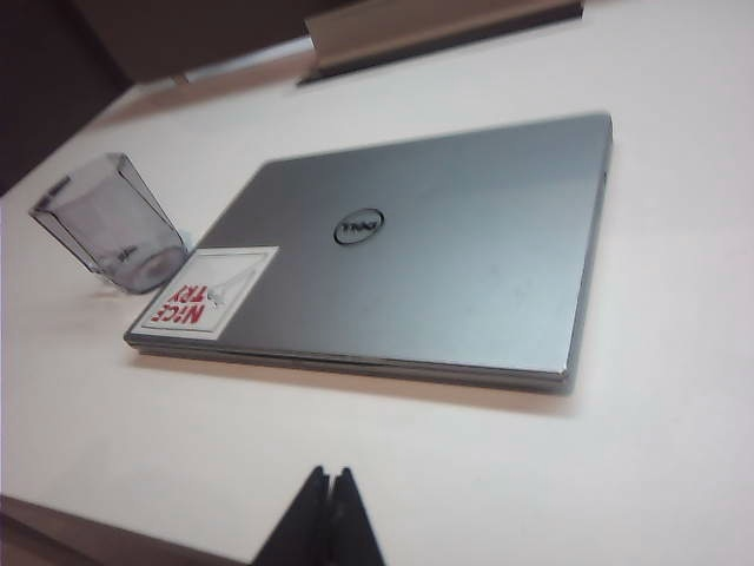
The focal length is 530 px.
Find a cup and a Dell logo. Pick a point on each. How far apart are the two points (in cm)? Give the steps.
Cup: pixel (100, 211), depth ≈ 41.9 cm
Dell logo: pixel (362, 223), depth ≈ 39.5 cm
Offset in the image plane ≈ 20.5 cm
Depth offset = 41.9 - 39.5 = 2.4 cm
Total distance = √(offset in the image plane² + depth offset²) = √(20.5² + 2.4²) = 20.6 cm
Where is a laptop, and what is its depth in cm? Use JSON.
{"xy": [430, 258], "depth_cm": 33.9}
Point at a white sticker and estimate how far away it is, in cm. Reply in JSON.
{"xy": [203, 297], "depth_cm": 40.2}
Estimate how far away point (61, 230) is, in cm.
42.8
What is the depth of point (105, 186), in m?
0.415
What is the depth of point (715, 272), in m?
0.277
